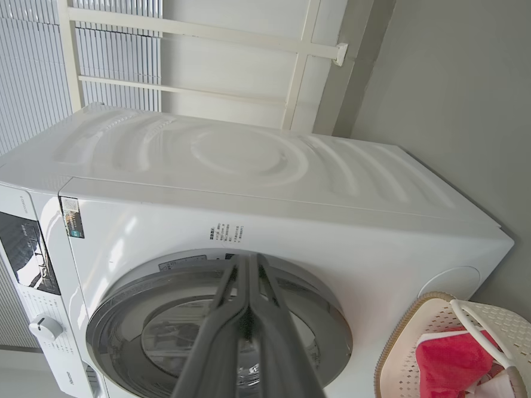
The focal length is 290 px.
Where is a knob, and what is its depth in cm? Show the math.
Location: (46, 329)
Edges: (35, 318), (56, 338)
Apparent span = √((56 − 35)² + (338 − 318)²) = 29 px
Actual span ≈ 5.2 cm
Distance = focal length × actual span / apparent span = 290 × 5.2 / 29 = 52.0 cm
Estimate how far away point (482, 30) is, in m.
0.527
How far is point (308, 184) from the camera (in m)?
0.488
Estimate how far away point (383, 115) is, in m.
0.886
